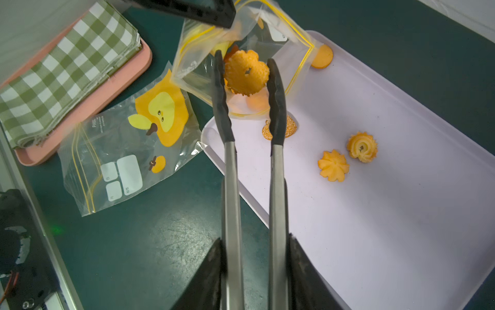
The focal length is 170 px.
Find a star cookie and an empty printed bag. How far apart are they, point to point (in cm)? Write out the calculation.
Star cookie: pixel (333, 165), depth ~ 25.0 cm
Empty printed bag: pixel (128, 150), depth ~ 30.9 cm
Gap in the image plane ~ 33.9 cm
Depth gap = 30.9 - 25.0 = 5.9 cm
Distance = sqrt(gap in the image plane**2 + depth gap**2) = sqrt(33.9**2 + 5.9**2) = 34.4 cm
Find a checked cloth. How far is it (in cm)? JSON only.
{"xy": [67, 69], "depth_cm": 35.9}
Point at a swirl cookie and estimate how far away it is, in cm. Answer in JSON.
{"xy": [362, 147], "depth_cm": 25.9}
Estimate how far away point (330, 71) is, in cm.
29.8
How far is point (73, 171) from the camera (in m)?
0.316
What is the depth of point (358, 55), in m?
0.300
